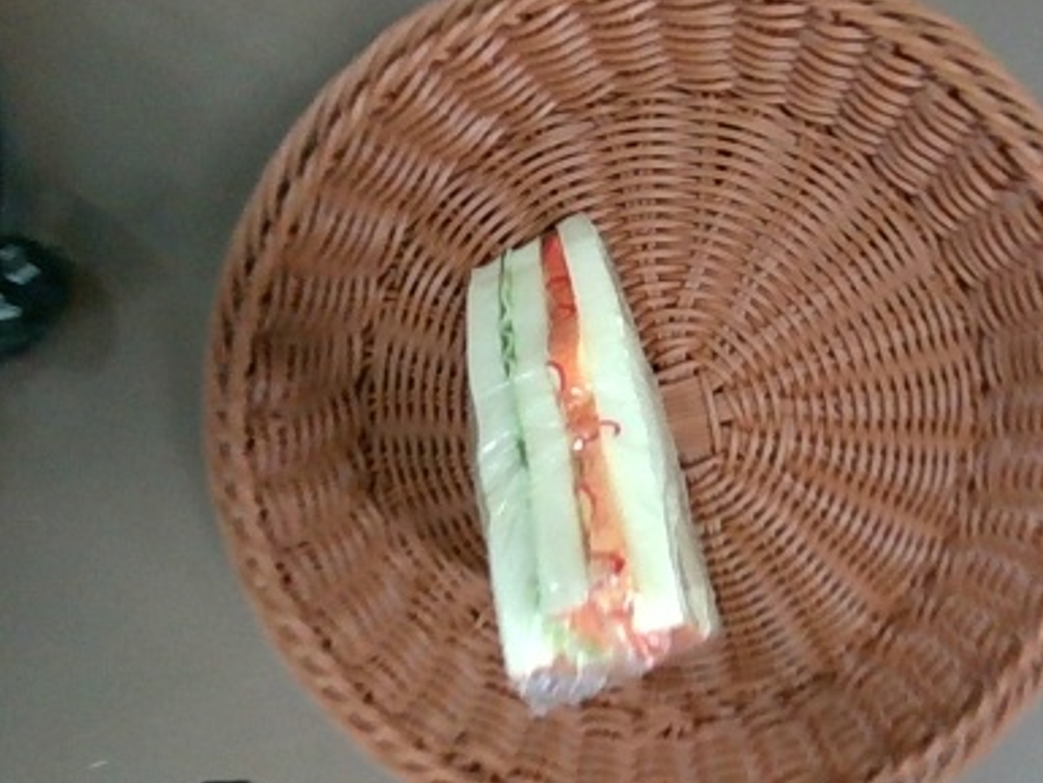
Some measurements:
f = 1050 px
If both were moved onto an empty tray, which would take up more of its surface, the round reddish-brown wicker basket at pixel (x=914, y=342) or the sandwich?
The round reddish-brown wicker basket.
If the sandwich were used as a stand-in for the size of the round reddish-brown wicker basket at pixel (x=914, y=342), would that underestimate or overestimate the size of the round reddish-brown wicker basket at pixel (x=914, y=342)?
Underestimate.
